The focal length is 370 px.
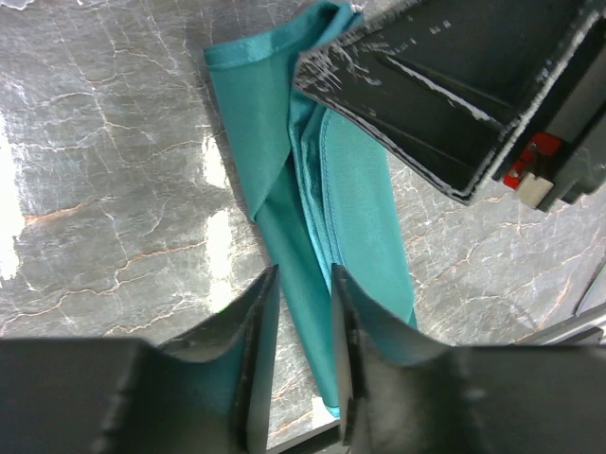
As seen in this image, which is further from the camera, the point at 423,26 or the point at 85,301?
the point at 85,301

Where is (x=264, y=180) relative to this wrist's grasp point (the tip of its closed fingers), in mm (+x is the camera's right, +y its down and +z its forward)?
(-20, -42, 32)

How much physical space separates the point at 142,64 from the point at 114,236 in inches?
3.04

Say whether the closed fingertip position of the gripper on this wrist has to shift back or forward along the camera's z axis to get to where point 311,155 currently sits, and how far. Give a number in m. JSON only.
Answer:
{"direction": "forward", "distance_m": 0.039}

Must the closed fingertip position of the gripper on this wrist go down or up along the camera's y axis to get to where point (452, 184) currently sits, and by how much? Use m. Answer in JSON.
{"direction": "up", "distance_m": 0.032}

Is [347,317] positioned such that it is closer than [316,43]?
Yes

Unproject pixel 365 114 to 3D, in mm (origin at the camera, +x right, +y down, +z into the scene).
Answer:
(20, -40, 131)

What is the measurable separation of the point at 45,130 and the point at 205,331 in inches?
4.72

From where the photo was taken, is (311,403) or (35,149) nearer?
(35,149)

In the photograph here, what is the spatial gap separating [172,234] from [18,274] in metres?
0.064

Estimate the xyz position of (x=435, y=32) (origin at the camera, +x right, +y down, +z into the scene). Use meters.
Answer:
(0.037, -0.057, 0.107)

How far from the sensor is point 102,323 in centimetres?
17.9

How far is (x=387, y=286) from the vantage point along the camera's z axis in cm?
25.1

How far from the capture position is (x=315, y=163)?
7.49 inches

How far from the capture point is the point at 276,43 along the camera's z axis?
0.535 ft

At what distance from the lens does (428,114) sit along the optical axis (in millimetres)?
116

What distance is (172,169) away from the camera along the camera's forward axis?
6.85 inches

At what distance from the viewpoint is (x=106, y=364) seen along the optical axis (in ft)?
0.106

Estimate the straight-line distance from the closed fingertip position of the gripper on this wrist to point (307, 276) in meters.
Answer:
0.064

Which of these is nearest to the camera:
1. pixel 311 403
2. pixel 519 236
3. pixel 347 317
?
pixel 347 317

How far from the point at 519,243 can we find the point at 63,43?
0.367 metres

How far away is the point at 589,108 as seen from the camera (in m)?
0.096

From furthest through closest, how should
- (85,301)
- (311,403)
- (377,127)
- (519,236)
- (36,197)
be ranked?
1. (519,236)
2. (311,403)
3. (85,301)
4. (36,197)
5. (377,127)

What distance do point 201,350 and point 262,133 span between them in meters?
0.123

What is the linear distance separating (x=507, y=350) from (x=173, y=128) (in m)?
0.167

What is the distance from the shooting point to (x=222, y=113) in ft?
0.553

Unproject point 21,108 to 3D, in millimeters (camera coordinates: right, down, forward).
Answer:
(-110, -46, 140)
